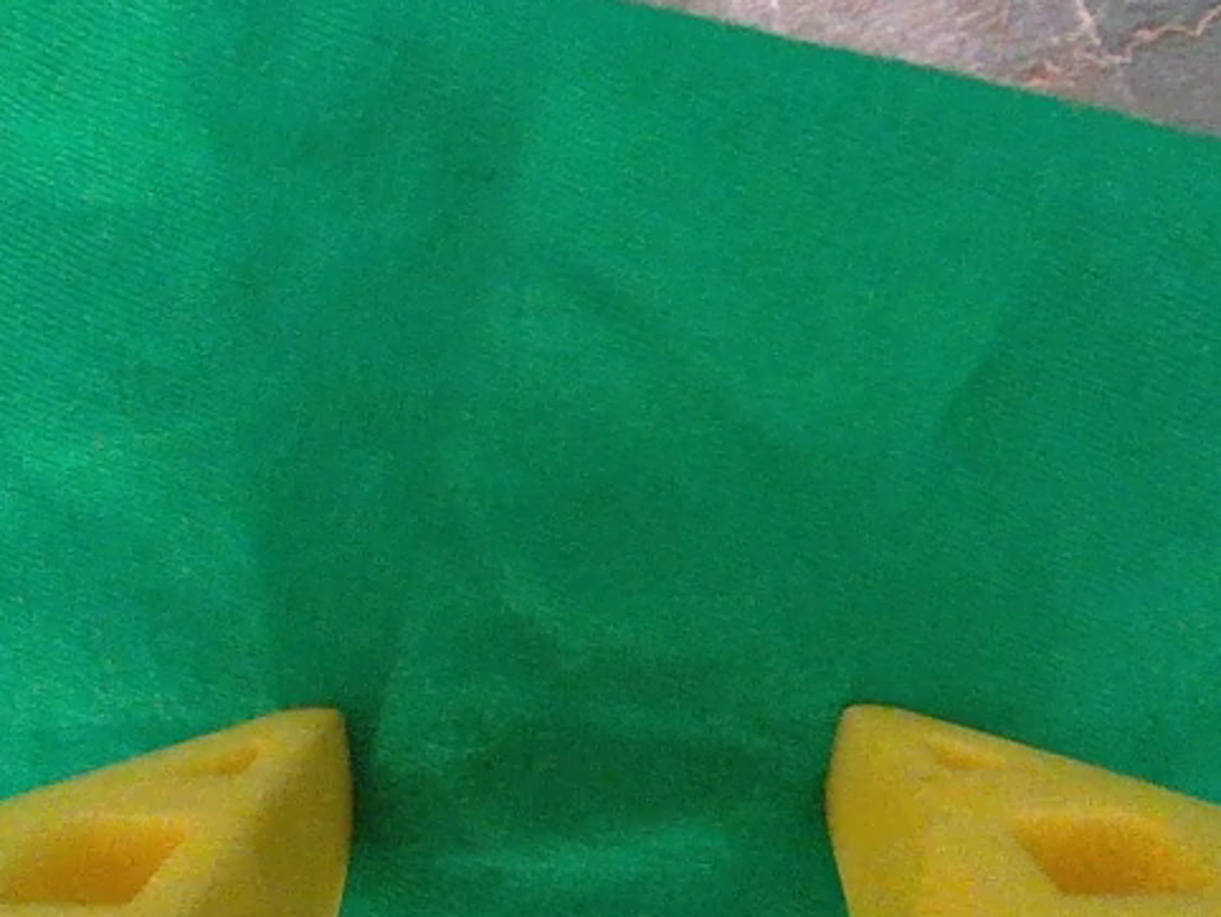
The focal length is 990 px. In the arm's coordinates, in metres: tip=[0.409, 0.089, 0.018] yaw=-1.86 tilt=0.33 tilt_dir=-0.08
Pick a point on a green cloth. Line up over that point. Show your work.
Green cloth: at (588, 391)
Going straight down, the gripper lands at: (594, 754)
Gap right in the image ≈ 0.000 m
Gap up in the image ≈ 0.035 m
Image right, in the arm's axes = (cos(yaw), sin(yaw)) = (cos(-1.86), sin(-1.86)) = (-0.285, -0.958)
Image up, in the arm's axes = (-sin(yaw), cos(yaw)) = (0.958, -0.285)
Move = gap right · image right + gap up · image up = 0.000 · (-0.285, -0.958) + 0.035 · (0.958, -0.285) = (0.034, -0.010) m
Target = tip + move = (0.409, 0.089) + (0.034, -0.010) = (0.443, 0.079) m
Distance to move = √(0.034² + (-0.010)²) = 0.035 m
Lined up to begin with (within 0.02 m)? 0.035 ≥ 0.02, so no
